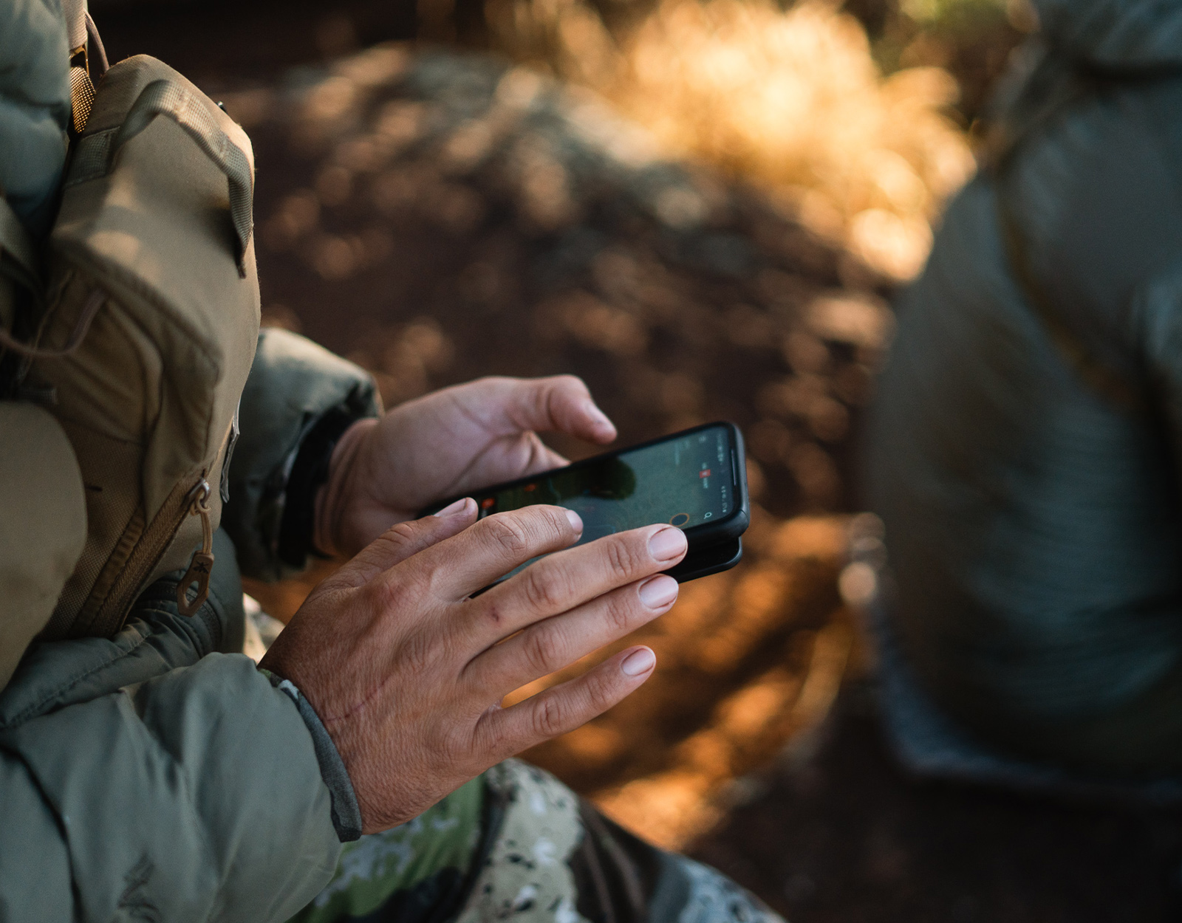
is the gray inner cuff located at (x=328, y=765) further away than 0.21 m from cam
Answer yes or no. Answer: Yes.
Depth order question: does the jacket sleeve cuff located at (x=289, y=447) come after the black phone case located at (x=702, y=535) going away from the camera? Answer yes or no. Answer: Yes.
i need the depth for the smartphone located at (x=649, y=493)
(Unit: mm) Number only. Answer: 626
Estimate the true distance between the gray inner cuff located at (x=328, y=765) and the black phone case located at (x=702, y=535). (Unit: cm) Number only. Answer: 18.1
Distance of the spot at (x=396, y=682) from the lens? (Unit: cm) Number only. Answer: 50.6
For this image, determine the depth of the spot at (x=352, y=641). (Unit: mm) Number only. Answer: 511
